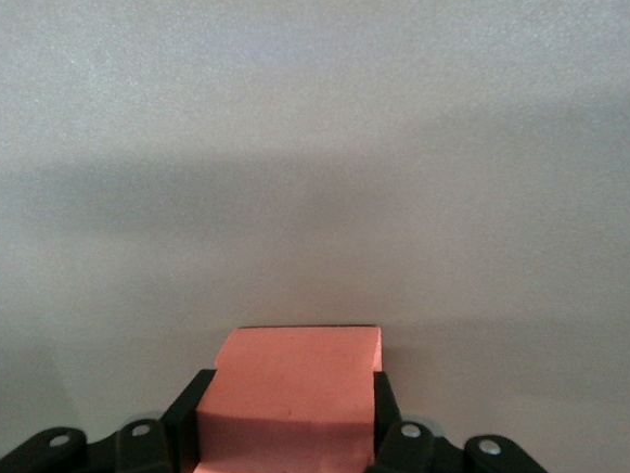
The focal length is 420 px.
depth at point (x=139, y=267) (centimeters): 17.8
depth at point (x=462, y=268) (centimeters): 15.8
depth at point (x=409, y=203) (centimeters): 15.3
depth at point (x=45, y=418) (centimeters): 21.5
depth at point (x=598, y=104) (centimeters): 13.4
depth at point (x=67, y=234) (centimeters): 17.7
